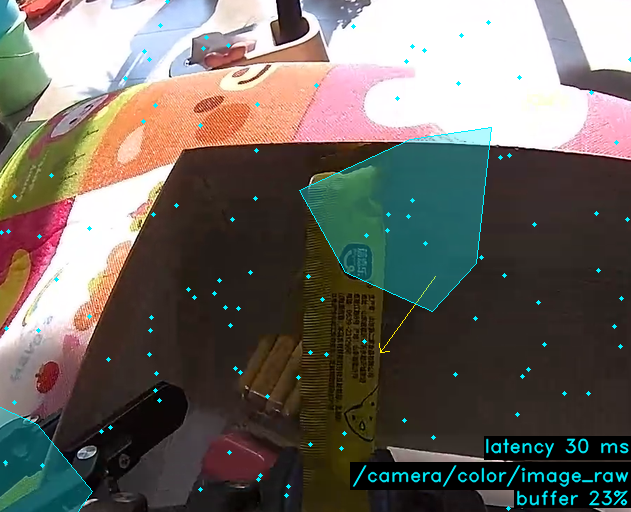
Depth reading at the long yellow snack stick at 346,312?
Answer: 164 mm
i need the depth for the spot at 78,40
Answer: 2011 mm
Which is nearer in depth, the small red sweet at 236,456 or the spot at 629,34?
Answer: the small red sweet at 236,456
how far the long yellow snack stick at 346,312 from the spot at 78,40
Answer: 2348 mm
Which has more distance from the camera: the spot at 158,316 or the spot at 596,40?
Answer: the spot at 596,40
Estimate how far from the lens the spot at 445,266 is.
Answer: 216 mm
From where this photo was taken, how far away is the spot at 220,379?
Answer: 218 mm
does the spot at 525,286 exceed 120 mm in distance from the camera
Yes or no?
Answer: yes
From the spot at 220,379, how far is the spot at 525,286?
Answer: 136 mm
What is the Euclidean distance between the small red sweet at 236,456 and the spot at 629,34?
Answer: 1527 mm
